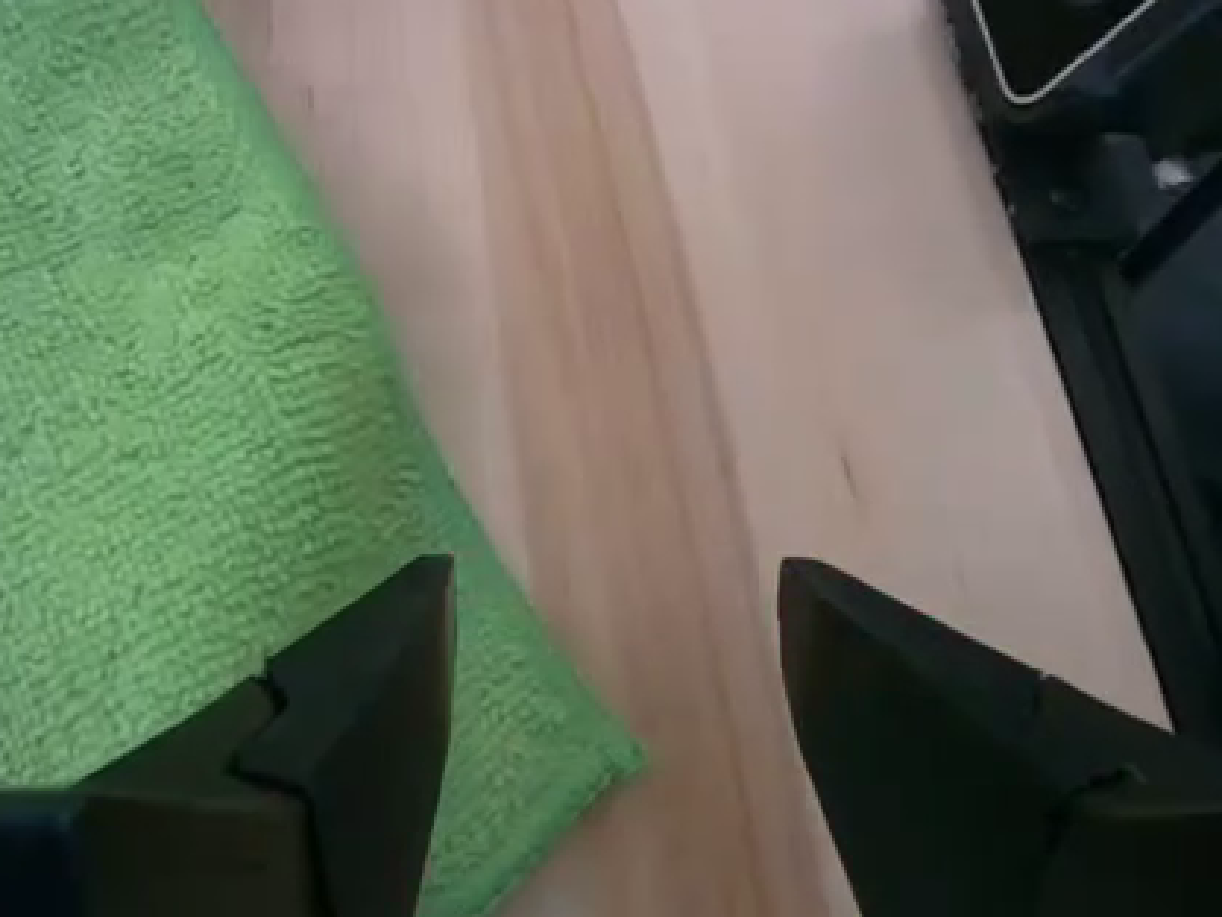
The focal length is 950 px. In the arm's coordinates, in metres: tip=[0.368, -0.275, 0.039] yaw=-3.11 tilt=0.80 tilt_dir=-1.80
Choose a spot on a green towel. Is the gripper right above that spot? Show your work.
Green towel: at (13, 461)
Where the gripper would land: (562, 638)
Gap right in the picture ≈ -0.073 m
Gap up in the picture ≈ 0.019 m
Picture right, in the arm's axes = (cos(yaw), sin(yaw)) = (cos(-3.11), sin(-3.11)) = (-1.000, -0.032)
Picture up, in the arm's axes = (-sin(yaw), cos(yaw)) = (0.032, -1.000)
Move = gap right * picture right + gap up * picture up = -0.073 * (-1.000, -0.032) + 0.019 * (0.032, -1.000) = (0.074, -0.017) m
New position = tip + move = (0.368, -0.275) + (0.074, -0.017) = (0.442, -0.292) m
Distance to move = sqrt(0.074^2 + (-0.017)^2) = 0.076 m
Lined up (within 0.02 m)? 0.076 >= 0.02, so no
